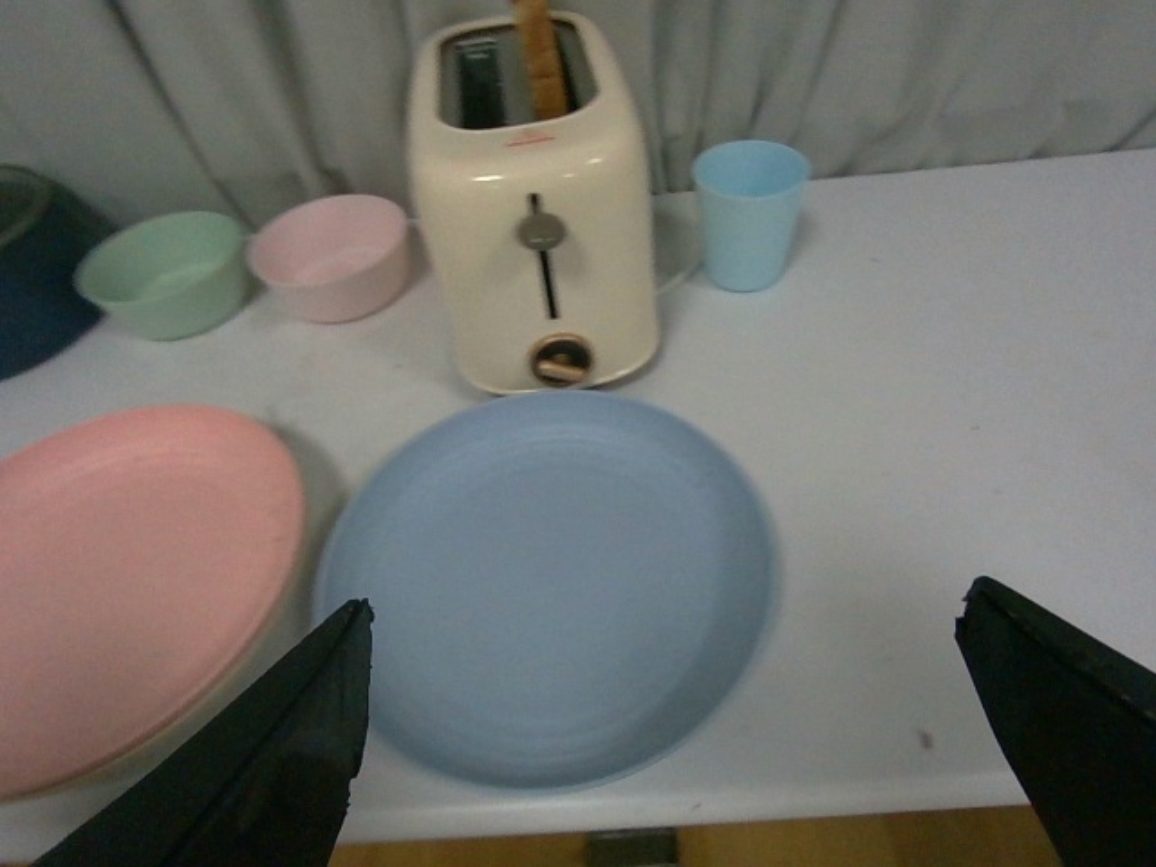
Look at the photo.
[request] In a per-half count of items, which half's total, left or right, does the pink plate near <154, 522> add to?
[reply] left
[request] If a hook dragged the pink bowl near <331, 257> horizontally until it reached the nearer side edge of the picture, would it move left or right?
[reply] left
